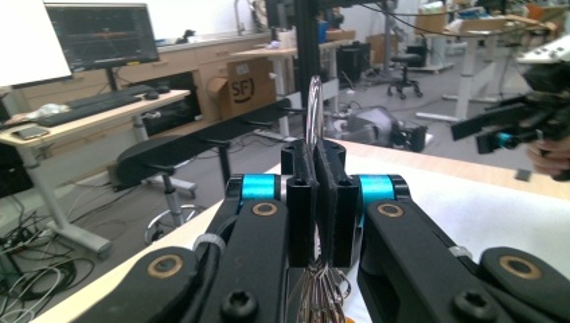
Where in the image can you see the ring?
(313,108)

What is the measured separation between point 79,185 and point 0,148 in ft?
1.665

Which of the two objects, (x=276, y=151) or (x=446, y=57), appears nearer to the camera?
(x=276, y=151)

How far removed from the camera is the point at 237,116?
0.340 metres

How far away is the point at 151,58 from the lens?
1.740 meters

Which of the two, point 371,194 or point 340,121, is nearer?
point 371,194

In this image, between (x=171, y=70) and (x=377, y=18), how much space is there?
3411 millimetres

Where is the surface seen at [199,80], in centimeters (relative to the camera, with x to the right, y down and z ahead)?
(-78.8, -74.9, 268.6)

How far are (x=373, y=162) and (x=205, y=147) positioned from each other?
419mm

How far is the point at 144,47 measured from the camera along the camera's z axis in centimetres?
169.8

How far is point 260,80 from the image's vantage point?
104.04 inches

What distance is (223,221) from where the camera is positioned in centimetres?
7.8

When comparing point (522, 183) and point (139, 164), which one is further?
point (522, 183)

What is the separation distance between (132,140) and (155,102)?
45.7 cm

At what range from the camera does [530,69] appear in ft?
1.064

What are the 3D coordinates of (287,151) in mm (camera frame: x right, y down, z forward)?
(1, -4, 114)

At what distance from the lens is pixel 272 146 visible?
2409 millimetres

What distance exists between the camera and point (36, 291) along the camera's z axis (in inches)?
48.54
